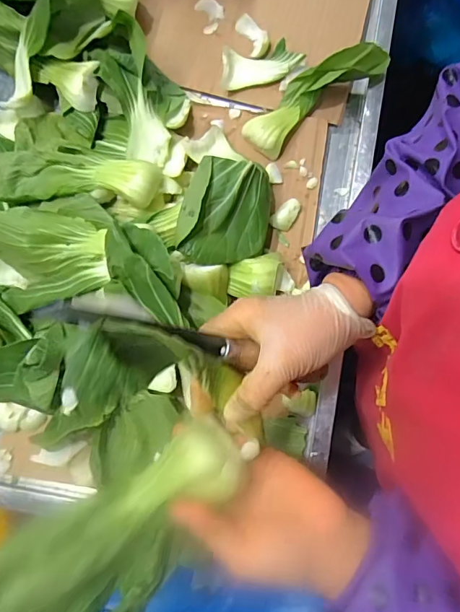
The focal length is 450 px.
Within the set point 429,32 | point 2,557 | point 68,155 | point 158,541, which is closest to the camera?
point 2,557

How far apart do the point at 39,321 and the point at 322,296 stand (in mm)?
310

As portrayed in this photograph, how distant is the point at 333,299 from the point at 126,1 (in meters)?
0.413

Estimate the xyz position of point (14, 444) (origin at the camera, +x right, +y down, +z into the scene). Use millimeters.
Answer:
(-207, 133, 488)

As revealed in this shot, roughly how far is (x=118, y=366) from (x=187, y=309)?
7.46 inches

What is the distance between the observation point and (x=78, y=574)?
0.294 m

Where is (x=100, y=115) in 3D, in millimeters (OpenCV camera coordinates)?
(-136, -207, 496)

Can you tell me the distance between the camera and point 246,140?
491mm

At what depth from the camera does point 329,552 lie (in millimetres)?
298

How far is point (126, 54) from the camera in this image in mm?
478

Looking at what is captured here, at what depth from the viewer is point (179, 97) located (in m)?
0.502

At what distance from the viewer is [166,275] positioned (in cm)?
39.6

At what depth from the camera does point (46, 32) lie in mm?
466

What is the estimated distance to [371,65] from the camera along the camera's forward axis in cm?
45.7

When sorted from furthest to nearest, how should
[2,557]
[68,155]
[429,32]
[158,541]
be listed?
[429,32] > [68,155] > [158,541] > [2,557]

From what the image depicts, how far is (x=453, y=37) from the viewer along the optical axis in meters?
0.588

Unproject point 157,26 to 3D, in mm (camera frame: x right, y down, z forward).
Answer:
(-82, -329, 524)

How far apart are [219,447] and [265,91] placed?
1.290 ft

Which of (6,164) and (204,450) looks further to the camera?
(6,164)

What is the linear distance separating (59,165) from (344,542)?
41.3cm

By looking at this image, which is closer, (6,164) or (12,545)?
(12,545)

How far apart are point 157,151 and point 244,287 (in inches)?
6.82

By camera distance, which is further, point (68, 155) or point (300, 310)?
point (68, 155)
